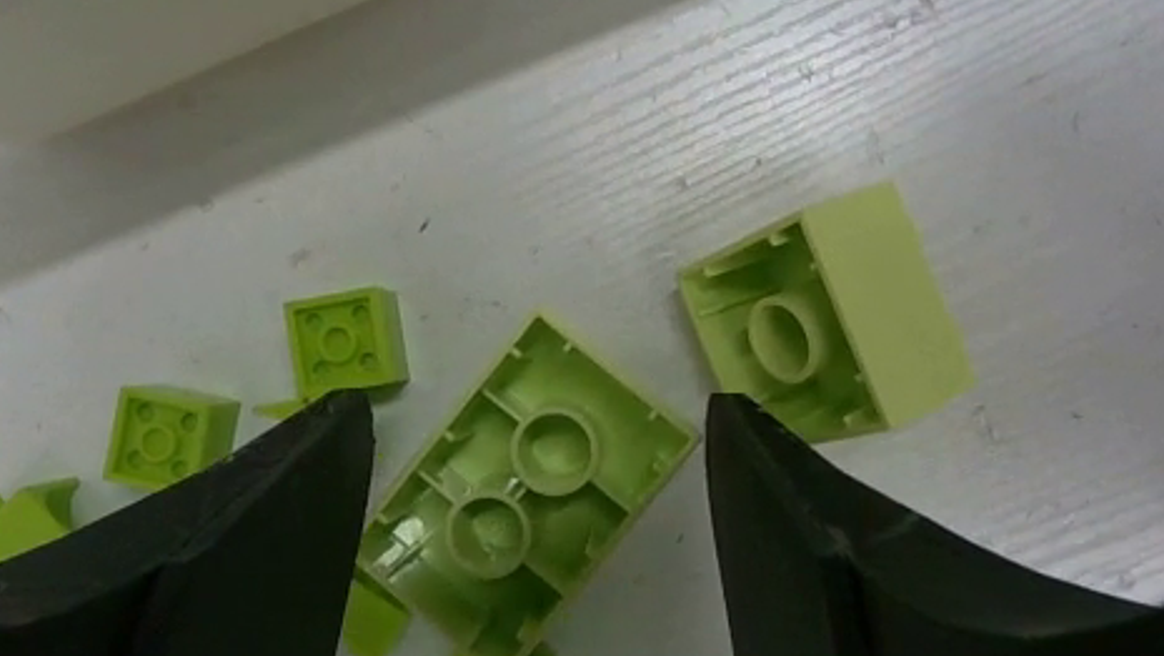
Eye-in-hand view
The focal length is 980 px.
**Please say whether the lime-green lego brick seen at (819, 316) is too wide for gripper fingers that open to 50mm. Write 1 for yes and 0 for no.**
0

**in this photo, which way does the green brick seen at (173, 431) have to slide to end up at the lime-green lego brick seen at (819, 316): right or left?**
right

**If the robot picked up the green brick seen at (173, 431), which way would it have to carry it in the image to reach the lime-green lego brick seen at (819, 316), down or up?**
up

